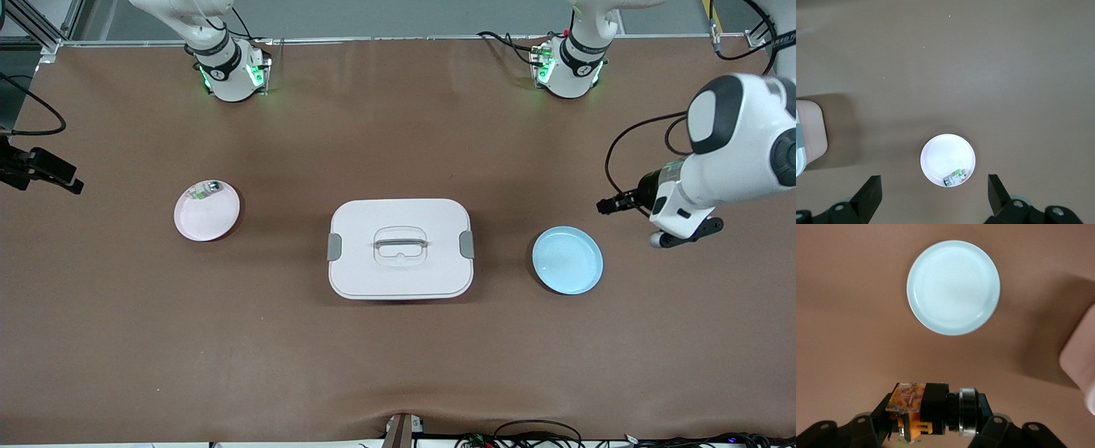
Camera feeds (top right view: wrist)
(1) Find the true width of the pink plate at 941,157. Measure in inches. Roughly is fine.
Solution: 7 inches.
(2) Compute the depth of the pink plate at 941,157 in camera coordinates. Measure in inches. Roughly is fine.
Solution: 24 inches.
